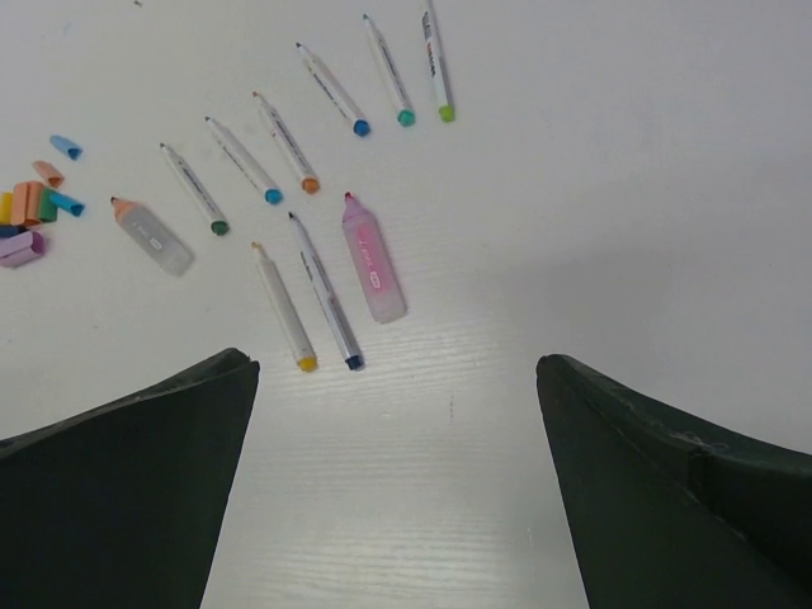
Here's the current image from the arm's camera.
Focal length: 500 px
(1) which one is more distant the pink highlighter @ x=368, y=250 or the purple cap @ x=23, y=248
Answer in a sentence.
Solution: That would be the purple cap.
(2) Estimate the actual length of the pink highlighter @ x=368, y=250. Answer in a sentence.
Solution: It measures roughly 10.2 cm.
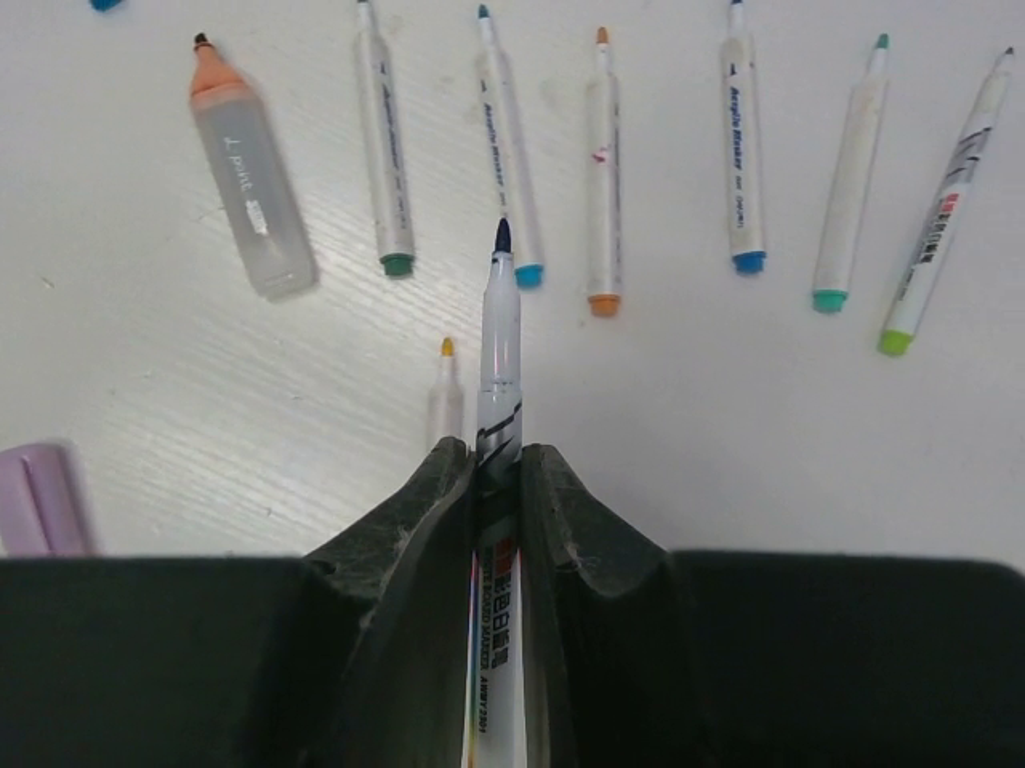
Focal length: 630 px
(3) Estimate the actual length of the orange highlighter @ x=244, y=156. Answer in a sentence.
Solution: It measures roughly 10.4 cm.
